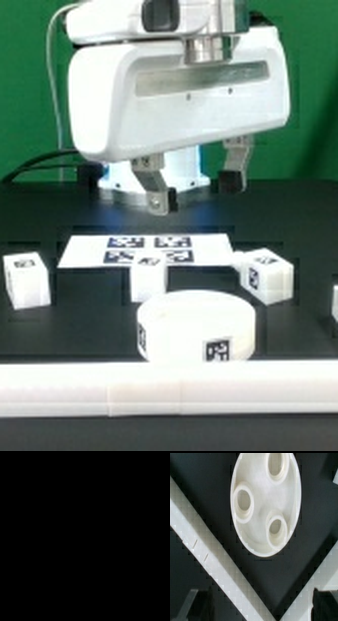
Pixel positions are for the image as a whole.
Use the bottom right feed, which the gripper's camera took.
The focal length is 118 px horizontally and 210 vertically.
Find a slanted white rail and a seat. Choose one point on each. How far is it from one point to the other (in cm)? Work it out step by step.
Slanted white rail: pixel (215, 558), depth: about 18.9 cm
Seat: pixel (264, 502), depth: about 19.0 cm
Offset in the image plane: about 9.3 cm
Depth offset = 19.0 - 18.9 = 0.1 cm
Distance = sqrt(offset in the image plane^2 + depth offset^2) = sqrt(9.3^2 + 0.1^2) = 9.3 cm
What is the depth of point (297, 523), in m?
0.210
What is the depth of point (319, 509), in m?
0.205
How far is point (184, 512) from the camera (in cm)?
17.7
